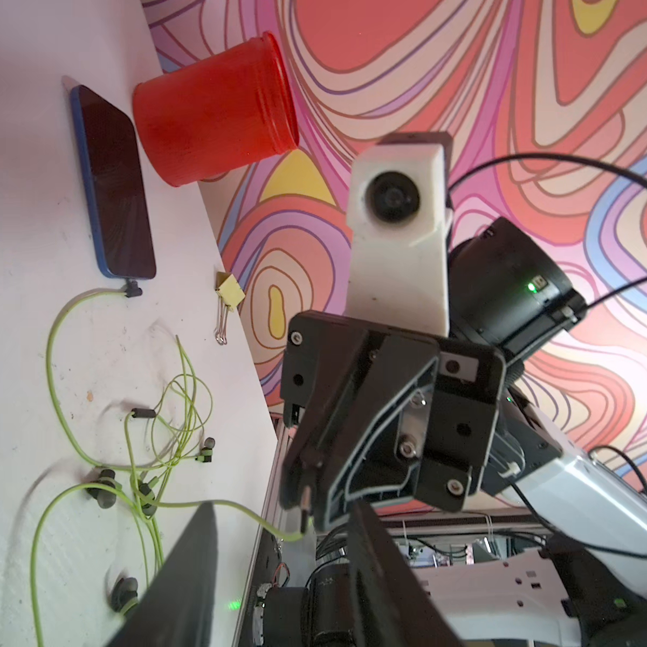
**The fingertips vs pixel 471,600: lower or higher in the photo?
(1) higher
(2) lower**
1

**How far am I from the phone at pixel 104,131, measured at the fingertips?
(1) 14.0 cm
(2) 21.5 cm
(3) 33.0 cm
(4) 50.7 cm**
3

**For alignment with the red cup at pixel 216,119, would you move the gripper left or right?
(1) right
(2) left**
2

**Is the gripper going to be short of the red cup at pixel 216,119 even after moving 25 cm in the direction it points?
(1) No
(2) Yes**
2

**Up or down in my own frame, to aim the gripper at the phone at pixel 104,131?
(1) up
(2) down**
1

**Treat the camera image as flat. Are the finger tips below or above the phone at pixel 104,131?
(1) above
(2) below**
2

